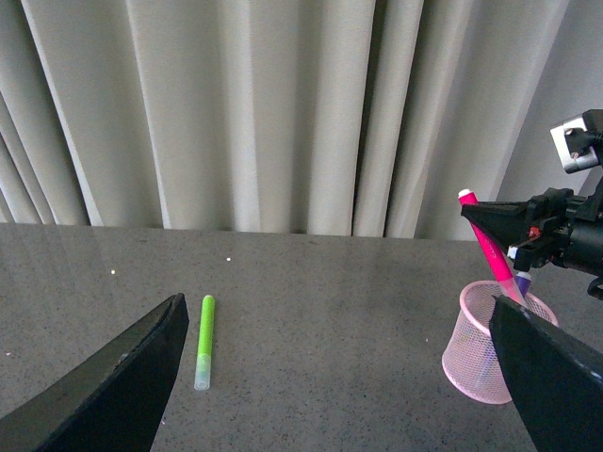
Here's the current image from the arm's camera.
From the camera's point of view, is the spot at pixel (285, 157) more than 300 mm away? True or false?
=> true
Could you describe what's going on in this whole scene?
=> A black robot gripper on the right is holding a bright pink pen over a pink cup that already has a purple pen in it. A green pen lies on the dark tabletop to the left. A grey curtain hangs behind the table, and dark gripper fingers show at the lower edges of the view.
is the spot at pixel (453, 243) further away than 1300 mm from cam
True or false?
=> false
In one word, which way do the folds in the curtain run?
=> Vertical
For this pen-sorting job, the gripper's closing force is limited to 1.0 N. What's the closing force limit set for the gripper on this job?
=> The gripper's closing force is limited to 1.0 N.
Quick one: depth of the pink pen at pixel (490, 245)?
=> 337 mm
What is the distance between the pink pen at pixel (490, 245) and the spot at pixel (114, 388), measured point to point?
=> 338 mm
